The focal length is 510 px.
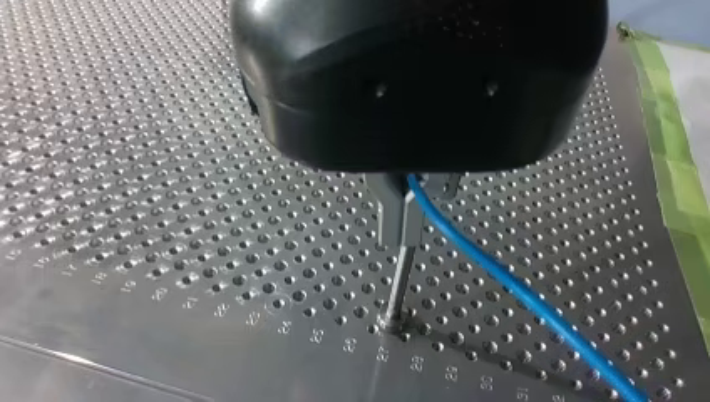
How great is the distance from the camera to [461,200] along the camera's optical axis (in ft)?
1.34

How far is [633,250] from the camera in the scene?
0.39 metres

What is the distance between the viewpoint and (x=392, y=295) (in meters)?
0.29

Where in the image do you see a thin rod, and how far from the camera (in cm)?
[399,283], 28.6 cm

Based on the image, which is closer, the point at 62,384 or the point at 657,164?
the point at 62,384

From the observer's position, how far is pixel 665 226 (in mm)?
408

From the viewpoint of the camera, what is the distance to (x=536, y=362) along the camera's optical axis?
0.30m

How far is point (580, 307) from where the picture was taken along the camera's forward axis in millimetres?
335

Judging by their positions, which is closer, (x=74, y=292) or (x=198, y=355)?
(x=198, y=355)

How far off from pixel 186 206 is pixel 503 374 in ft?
0.80

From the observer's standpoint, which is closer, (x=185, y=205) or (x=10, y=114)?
(x=185, y=205)

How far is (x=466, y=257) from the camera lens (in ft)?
1.18

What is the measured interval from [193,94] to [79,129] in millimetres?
105

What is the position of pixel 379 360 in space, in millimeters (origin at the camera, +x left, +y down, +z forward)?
(-11, 82, 290)

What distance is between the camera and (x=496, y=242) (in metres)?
0.38

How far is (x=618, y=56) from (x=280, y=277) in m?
0.57

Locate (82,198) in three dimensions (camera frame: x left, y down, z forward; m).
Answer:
(0.199, -0.013, 0.366)

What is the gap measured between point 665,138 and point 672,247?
177 mm
